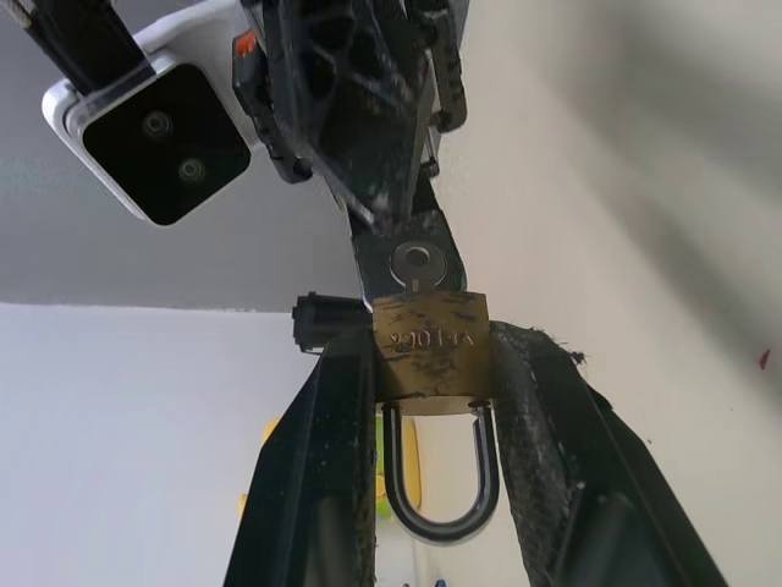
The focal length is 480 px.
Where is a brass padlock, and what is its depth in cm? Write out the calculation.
Pixel: (433, 339)
Edges: (381, 356), (490, 349)
Size in the image = √((490 − 381)² + (356 − 349)²) = 109 px
Actual size ≈ 2.1 cm
Depth = focal length × actual size ÷ size in the image = 480 × 2.1 ÷ 109 = 9.2 cm
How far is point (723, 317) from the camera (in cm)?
17.3
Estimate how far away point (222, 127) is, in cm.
16.8
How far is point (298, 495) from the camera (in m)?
0.061
